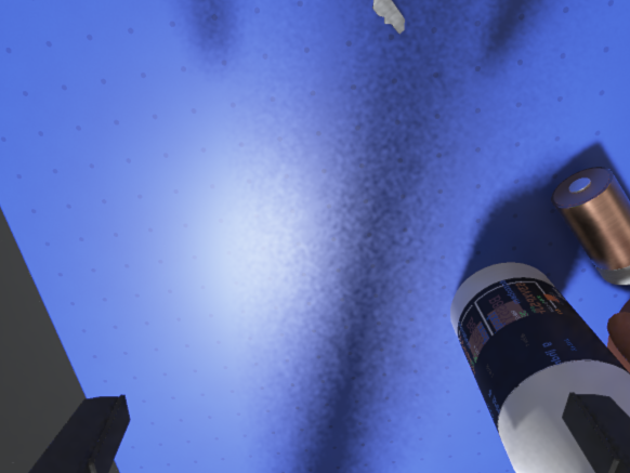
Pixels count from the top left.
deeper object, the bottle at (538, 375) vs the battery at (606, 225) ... The battery.
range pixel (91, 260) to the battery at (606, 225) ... 24 centimetres.
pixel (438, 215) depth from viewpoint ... 23 centimetres.
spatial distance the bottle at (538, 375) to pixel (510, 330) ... 3 centimetres.
